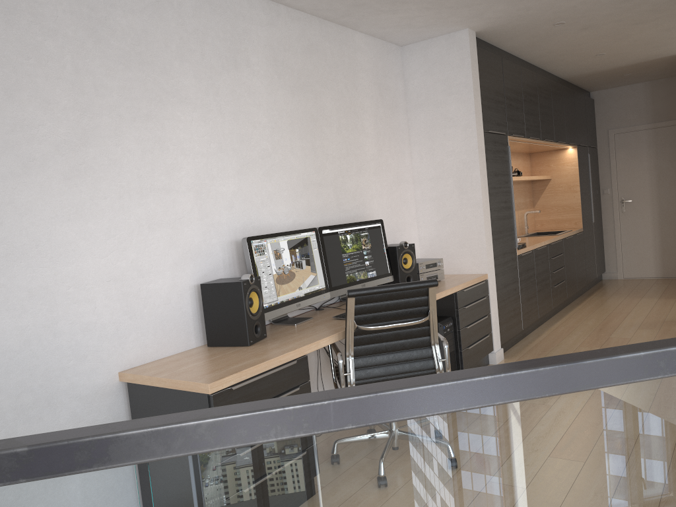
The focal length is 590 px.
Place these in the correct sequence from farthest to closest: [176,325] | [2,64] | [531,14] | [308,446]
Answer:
[531,14] > [176,325] > [2,64] > [308,446]

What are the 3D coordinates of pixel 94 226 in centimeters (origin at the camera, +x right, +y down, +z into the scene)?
(-107, -12, 258)

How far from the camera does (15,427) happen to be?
2270mm

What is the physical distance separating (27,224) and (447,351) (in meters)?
2.03

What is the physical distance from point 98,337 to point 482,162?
3288 millimetres

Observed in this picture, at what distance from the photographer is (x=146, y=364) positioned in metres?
2.74

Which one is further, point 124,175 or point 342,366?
point 342,366

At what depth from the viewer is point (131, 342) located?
2.71 metres

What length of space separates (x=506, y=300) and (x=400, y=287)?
8.24 ft

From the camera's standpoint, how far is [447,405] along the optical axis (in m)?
0.89

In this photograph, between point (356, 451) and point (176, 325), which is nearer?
point (356, 451)

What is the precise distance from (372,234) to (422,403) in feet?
10.8

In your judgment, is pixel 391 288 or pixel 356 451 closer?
pixel 356 451

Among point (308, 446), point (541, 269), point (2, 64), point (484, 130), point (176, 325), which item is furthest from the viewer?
point (541, 269)

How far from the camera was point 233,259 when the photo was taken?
3.26 metres

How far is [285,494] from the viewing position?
2.89 feet

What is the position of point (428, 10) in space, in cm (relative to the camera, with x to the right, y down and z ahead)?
(63, -169, 408)

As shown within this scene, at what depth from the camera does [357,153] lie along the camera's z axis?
4.33 metres

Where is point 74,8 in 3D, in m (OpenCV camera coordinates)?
(-1.14, -1.06, 2.54)

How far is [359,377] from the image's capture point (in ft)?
9.74

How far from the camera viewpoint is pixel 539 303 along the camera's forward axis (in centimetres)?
583

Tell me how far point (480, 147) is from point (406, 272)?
4.09 feet

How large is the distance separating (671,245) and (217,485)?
8.57 m
